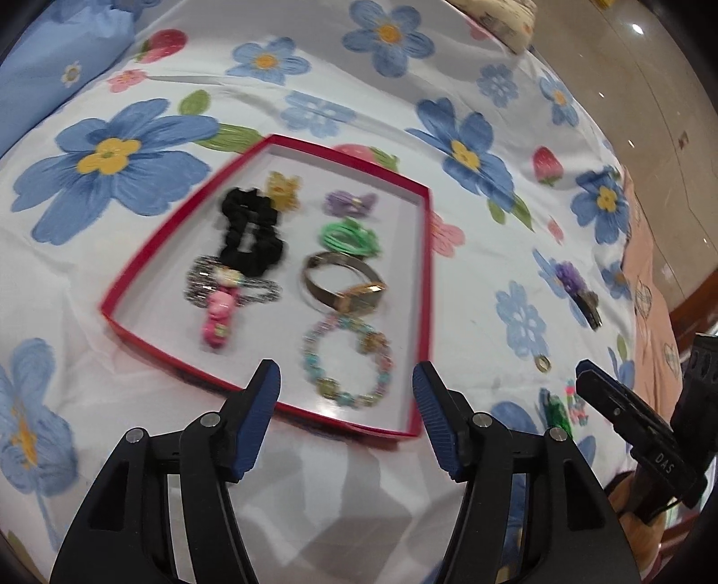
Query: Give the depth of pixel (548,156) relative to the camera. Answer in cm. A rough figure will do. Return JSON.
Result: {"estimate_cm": 51}
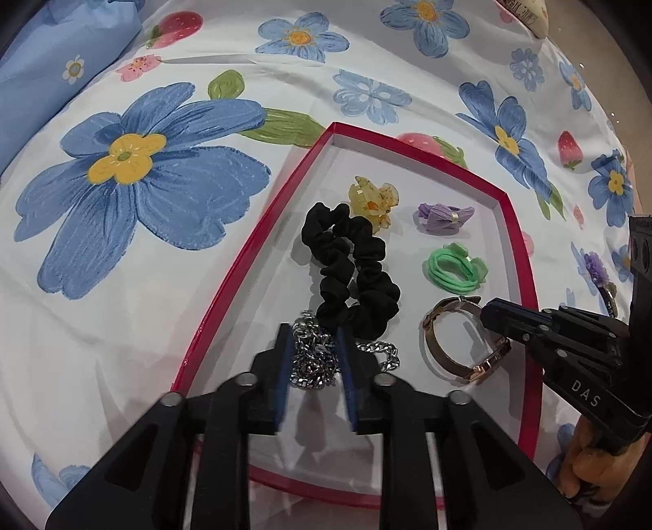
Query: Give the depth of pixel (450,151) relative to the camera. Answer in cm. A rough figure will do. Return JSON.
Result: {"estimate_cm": 27}
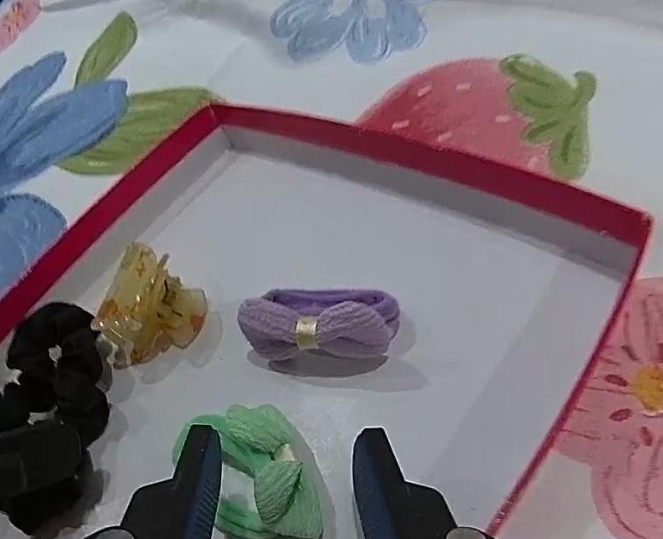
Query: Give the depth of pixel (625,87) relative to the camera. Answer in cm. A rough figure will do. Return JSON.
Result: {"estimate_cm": 20}
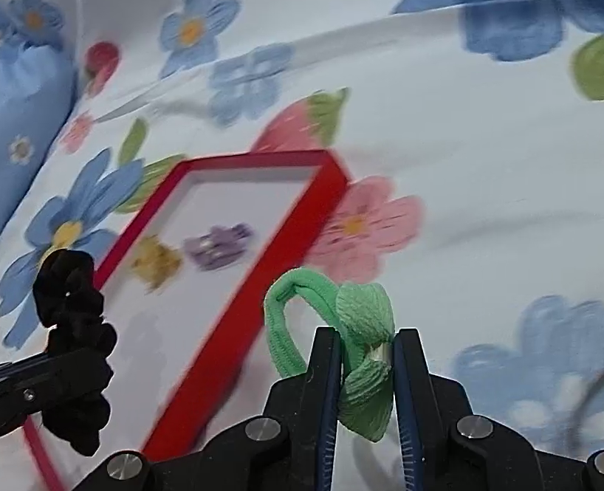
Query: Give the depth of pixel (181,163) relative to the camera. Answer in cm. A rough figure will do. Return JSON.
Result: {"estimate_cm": 43}
